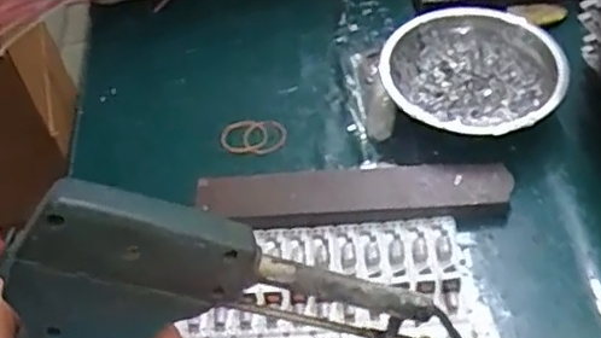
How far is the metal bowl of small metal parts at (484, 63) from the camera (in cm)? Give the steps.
Endpoints: (378, 71), (569, 71)
Physical span ≈ 13.5 cm
Span in pixels = 569 - 378 = 191 px
Focal length ≈ 710 px
Distance from the camera = focal length * physical span / span in pixels = 710 * 13.5 / 191 = 50.2 cm
